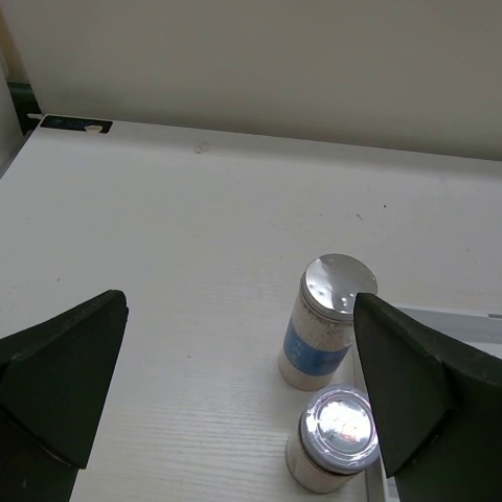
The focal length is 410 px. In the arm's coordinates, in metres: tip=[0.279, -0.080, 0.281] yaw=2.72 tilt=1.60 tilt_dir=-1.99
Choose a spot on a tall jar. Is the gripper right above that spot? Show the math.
Tall jar: pixel (319, 332)
Where the gripper would land: (211, 479)
Gap right in the picture ≈ 0.075 m
Gap up in the picture ≈ 0.081 m
Picture right, in the arm's axes = (cos(yaw), sin(yaw)) = (cos(2.72), sin(2.72)) = (-0.912, 0.409)
Picture up, in the arm's axes = (-sin(yaw), cos(yaw)) = (-0.409, -0.912)
Move = gap right · picture right + gap up · picture up = 0.075 · (-0.912, 0.409) + 0.081 · (-0.409, -0.912) = (-0.102, -0.043) m
Target = tip + move = (0.279, -0.080) + (-0.102, -0.043) = (0.177, -0.123) m
Distance to move = √((-0.102)² + (-0.043)²) = 0.111 m
Lined up (within 0.02 m)? 0.111 ≥ 0.02, so no
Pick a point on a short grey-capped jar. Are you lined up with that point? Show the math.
Short grey-capped jar: pixel (334, 443)
Where the gripper would land: (211, 479)
Gap right in the picture ≈ 0.083 m
Gap up in the picture ≈ 0.005 m
Picture right, in the arm's axes = (cos(yaw), sin(yaw)) = (cos(2.72), sin(2.72)) = (-0.912, 0.409)
Picture up, in the arm's axes = (-sin(yaw), cos(yaw)) = (-0.409, -0.912)
Move = gap right · picture right + gap up · picture up = 0.083 · (-0.912, 0.409) + 0.005 · (-0.409, -0.912) = (-0.078, 0.029) m
Target = tip + move = (0.279, -0.080) + (-0.078, 0.029) = (0.201, -0.051) m
Distance to move = √((-0.078)² + 0.029²) = 0.083 m
Lined up (within 0.02 m)? 0.083 ≥ 0.02, so no
